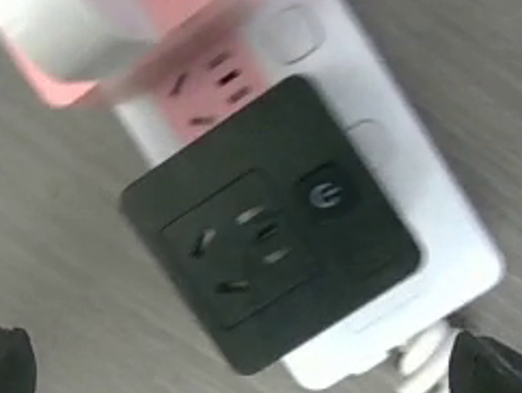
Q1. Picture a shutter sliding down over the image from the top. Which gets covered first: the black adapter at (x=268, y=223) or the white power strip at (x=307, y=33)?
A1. The white power strip.

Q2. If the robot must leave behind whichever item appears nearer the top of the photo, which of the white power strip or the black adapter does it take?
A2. The black adapter.

